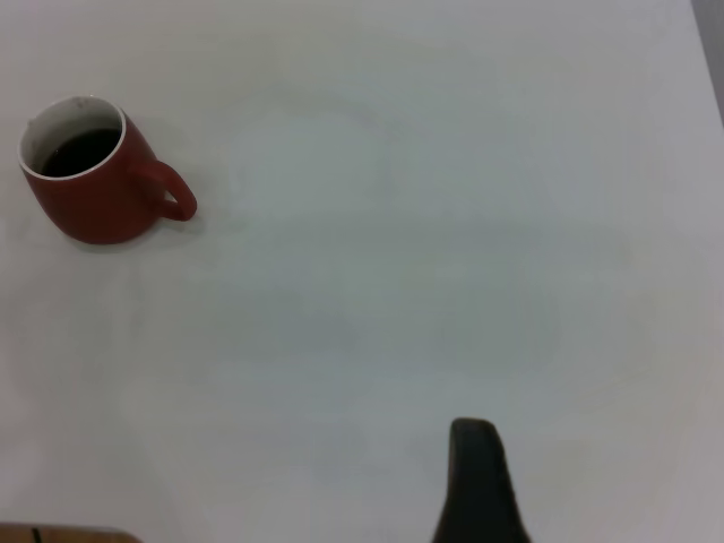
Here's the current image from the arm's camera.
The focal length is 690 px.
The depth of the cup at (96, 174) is 0.50 meters.
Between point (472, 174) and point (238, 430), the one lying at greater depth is point (472, 174).
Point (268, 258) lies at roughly 0.56 meters from the camera.
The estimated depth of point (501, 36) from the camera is 0.68 meters.
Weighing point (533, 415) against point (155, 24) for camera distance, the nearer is point (533, 415).
